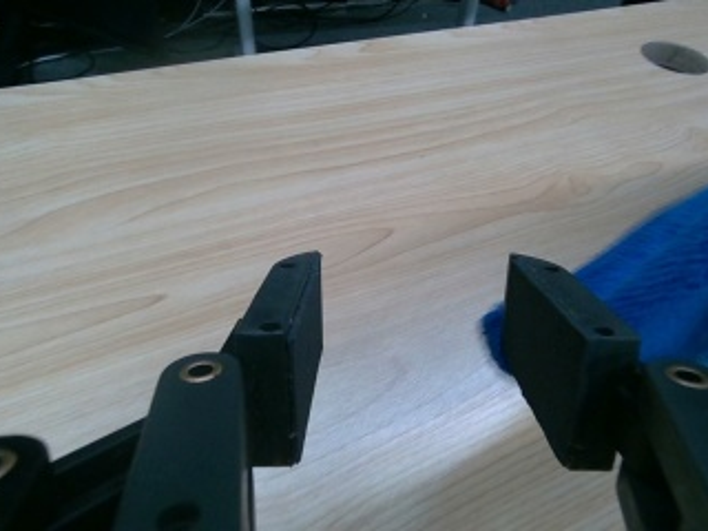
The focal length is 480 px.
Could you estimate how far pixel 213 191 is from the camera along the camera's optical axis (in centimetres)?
22.9

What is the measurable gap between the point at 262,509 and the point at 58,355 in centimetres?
9.2

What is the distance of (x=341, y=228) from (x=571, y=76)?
8.43 inches

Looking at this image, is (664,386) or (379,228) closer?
(664,386)

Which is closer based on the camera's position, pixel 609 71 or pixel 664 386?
pixel 664 386

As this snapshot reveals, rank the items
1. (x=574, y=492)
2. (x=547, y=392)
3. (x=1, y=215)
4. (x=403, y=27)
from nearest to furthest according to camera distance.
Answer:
1. (x=547, y=392)
2. (x=574, y=492)
3. (x=1, y=215)
4. (x=403, y=27)

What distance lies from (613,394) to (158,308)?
0.161 metres

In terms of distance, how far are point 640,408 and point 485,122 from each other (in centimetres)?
23.7

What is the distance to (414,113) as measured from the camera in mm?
279

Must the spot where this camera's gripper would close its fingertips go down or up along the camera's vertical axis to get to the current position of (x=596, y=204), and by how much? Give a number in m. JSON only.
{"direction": "up", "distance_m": 0.038}

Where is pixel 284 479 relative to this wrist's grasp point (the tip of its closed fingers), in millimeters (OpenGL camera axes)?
(-34, -58, -34)

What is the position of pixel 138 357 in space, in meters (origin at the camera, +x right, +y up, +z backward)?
(-0.076, -0.032, -0.172)

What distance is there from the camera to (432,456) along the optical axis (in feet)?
0.503

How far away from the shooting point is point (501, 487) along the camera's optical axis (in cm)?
14.8

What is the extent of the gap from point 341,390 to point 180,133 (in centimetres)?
16.8

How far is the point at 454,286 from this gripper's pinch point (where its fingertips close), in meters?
0.089

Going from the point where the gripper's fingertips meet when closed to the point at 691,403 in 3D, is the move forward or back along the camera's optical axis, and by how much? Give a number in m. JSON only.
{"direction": "back", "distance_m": 0.053}

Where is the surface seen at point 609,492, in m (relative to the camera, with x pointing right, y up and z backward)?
(0.080, -0.071, -0.148)

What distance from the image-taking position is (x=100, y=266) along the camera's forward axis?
19.7cm

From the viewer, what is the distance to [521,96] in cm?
29.8

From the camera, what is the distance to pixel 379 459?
152 mm

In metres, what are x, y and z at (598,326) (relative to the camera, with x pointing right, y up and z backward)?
(0.039, -0.010, -0.075)

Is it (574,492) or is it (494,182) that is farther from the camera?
(494,182)

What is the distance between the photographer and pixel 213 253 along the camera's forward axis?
20.4cm

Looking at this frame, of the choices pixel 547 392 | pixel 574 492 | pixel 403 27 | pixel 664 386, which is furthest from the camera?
pixel 403 27

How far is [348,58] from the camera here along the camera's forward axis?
0.316m
